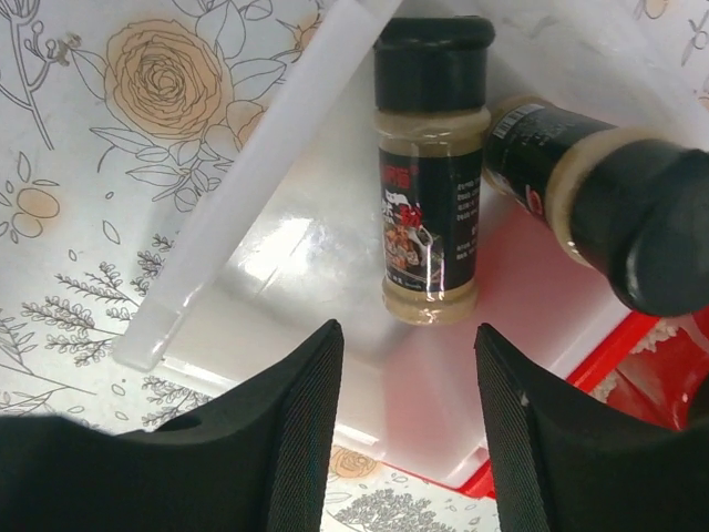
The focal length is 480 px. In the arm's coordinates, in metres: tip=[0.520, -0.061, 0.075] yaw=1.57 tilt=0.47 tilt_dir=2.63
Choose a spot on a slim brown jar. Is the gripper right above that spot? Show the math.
Slim brown jar: at (433, 116)
Going straight down, the gripper lands at: (390, 281)
Gap right in the picture: about 0.013 m
Gap up in the picture: about 0.061 m
Picture right, in the arm's axes = (cos(yaw), sin(yaw)) = (cos(1.57), sin(1.57)) = (0.001, 1.000)
Picture up, in the arm's axes = (-sin(yaw), cos(yaw)) = (-1.000, 0.001)
Move = gap right * picture right + gap up * picture up = 0.013 * (0.001, 1.000) + 0.061 * (-1.000, 0.001) = (-0.061, 0.013) m
New position = tip + move = (0.520, -0.061) + (-0.061, 0.013) = (0.459, -0.048) m
Length of the move = sqrt((-0.061)^2 + 0.013^2) = 0.062 m
Lined up (within 0.02 m)? 0.062 >= 0.02, so no
